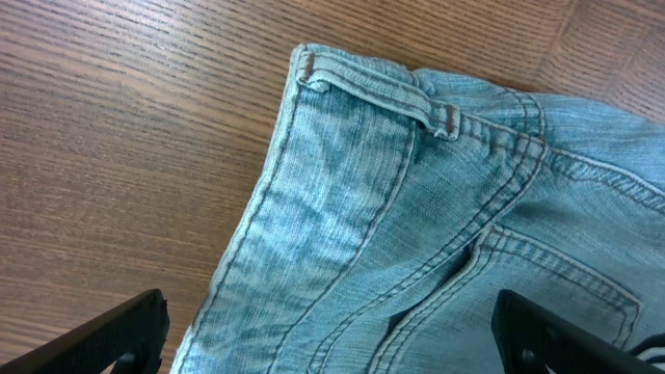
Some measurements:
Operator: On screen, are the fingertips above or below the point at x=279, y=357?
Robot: above
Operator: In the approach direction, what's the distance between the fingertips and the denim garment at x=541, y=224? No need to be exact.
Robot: 6cm
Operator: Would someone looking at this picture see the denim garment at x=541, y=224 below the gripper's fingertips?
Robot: no
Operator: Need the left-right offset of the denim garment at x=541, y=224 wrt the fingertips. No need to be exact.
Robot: right by 9cm
